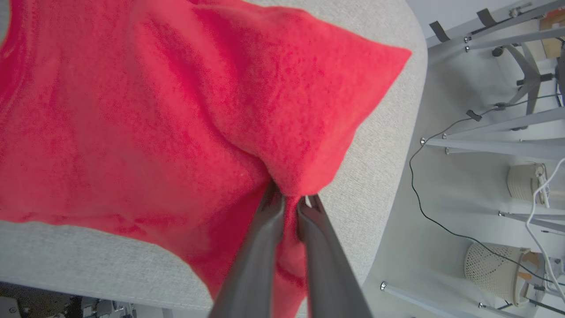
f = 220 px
Operator: Order the spot at 520,236 and the garment at 176,110 by distance to the camera: which is closest? Answer in a sentence.
Robot: I'd say the garment at 176,110.
Operator: Which sits further from the lens, the spot at 109,127 or the spot at 403,125? Answer in a sentence.
Robot: I think the spot at 403,125.
Operator: Find the distance between the spot at 466,254 and the camera. Tell me briefly.
Robot: Looks like 126 cm.
